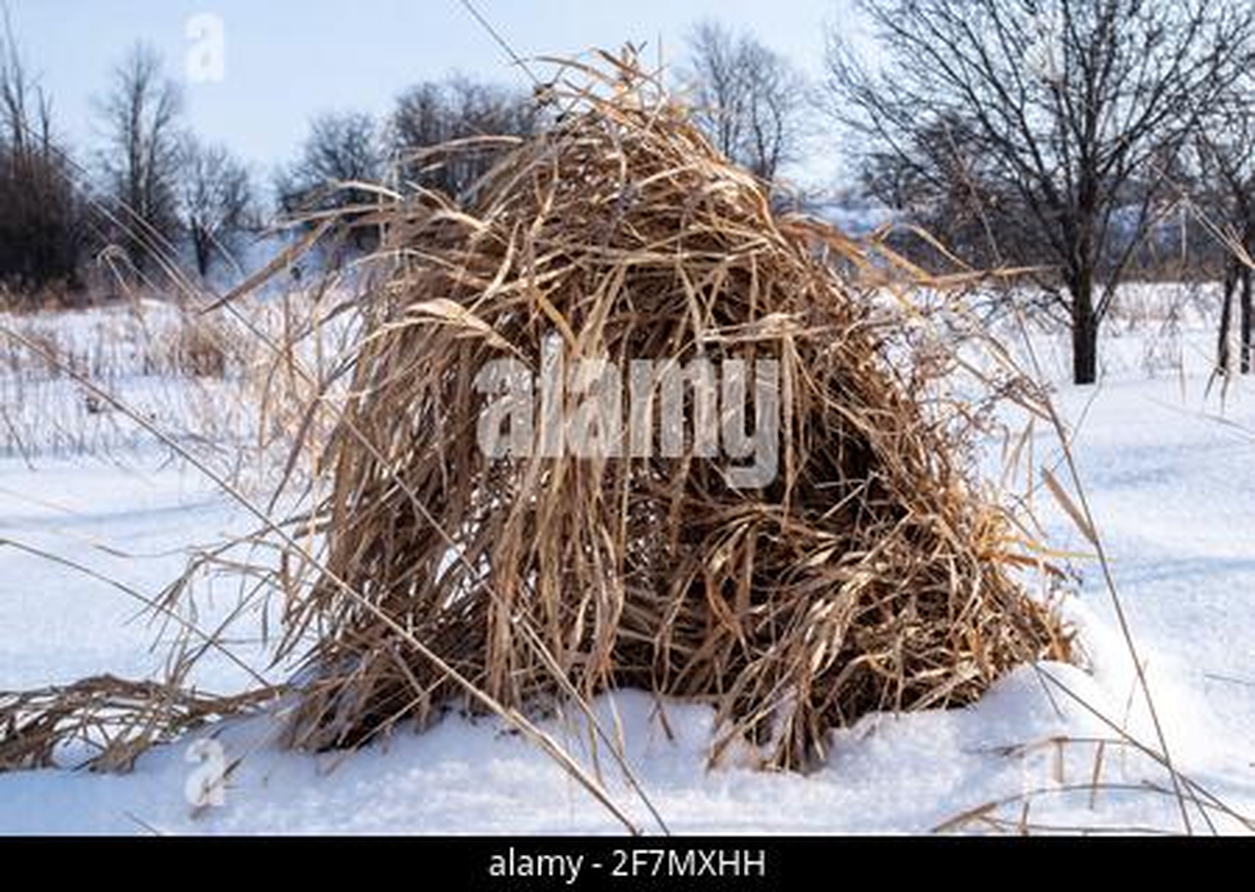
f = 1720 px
| the pile of dry grass at column 656, row 525 width, estimated | 1.40 m. |
